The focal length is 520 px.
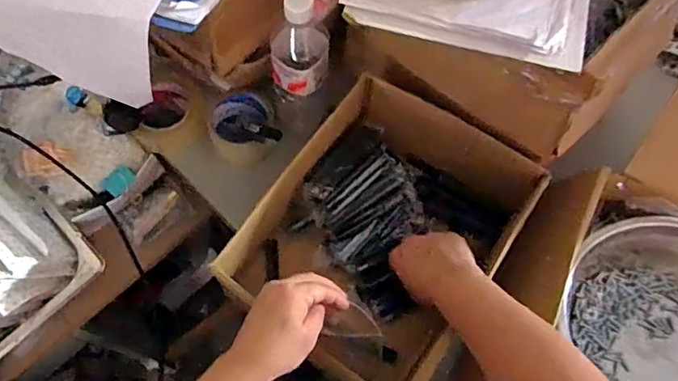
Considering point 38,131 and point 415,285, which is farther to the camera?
point 38,131

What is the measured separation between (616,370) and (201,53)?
1.971 ft

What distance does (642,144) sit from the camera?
72.1 cm

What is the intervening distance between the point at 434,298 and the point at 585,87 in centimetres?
24.8

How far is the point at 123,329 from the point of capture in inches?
38.78

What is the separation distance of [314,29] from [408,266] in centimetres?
29.0

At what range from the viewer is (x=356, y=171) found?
657 millimetres

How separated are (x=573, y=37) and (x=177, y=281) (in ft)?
2.740

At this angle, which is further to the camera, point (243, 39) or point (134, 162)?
point (134, 162)

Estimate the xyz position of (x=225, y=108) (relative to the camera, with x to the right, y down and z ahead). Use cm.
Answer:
(-16.1, -11.4, 73.0)

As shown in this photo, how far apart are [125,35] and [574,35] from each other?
0.422 metres

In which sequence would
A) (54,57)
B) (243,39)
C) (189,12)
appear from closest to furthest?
(189,12), (54,57), (243,39)

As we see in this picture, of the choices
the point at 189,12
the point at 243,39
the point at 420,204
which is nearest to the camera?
the point at 189,12

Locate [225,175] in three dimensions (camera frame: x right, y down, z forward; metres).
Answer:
(-0.163, -0.021, 0.737)

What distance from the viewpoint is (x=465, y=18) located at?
1.726ft

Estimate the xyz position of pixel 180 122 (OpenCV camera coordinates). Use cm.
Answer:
(-22.3, -9.5, 72.0)

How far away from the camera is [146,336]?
1033mm

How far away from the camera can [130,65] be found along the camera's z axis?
0.517 meters

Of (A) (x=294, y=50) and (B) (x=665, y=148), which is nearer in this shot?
(A) (x=294, y=50)

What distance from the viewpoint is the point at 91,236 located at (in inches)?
28.91

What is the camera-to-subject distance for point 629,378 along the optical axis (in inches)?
24.59

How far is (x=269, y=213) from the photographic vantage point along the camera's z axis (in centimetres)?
61.7

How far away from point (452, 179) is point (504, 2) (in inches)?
8.86
